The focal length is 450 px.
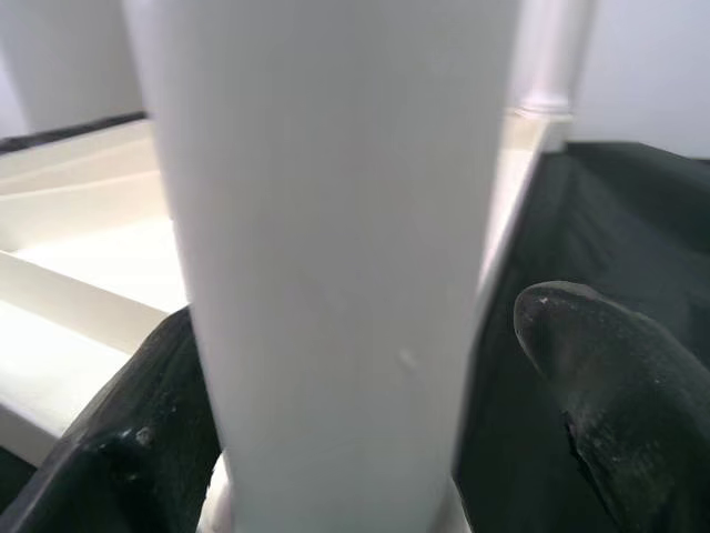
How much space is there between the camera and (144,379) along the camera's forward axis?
63mm

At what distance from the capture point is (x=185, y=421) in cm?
6.3

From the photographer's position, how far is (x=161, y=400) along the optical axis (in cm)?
6.1

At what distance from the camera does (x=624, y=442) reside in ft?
0.216

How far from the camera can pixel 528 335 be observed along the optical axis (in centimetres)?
9.1

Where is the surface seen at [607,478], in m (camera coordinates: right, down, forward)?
(0.038, 0.033, 0.068)

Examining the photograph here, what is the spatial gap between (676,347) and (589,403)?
0.051ft

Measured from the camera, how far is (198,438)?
0.065 m

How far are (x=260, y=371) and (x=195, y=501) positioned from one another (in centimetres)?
2.2

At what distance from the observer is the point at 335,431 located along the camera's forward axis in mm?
63

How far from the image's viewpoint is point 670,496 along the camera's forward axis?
57mm

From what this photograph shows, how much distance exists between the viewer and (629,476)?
6.3 cm

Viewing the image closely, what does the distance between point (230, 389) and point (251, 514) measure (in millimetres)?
24

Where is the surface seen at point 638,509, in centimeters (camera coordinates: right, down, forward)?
(3.8, 3.4, 6.1)

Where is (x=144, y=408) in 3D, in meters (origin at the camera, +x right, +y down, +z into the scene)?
(-0.028, 0.020, 0.060)

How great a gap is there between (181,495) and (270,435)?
0.57 inches

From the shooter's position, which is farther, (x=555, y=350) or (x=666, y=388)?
(x=555, y=350)

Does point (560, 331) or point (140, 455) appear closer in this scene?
point (140, 455)
